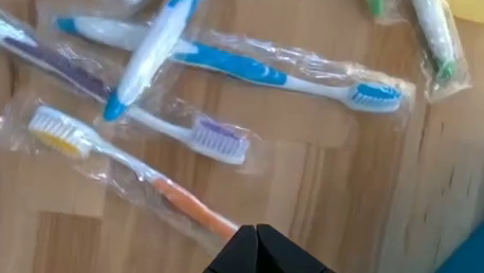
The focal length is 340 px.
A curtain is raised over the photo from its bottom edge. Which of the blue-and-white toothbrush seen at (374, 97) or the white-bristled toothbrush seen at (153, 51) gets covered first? the blue-and-white toothbrush
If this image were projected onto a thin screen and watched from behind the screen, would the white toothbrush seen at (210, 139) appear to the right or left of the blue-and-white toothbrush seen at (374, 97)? right
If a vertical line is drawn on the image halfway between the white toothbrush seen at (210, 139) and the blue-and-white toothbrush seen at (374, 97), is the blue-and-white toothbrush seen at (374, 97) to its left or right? right
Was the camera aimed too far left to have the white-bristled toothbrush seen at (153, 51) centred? no
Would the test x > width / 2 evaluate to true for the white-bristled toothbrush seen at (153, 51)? no
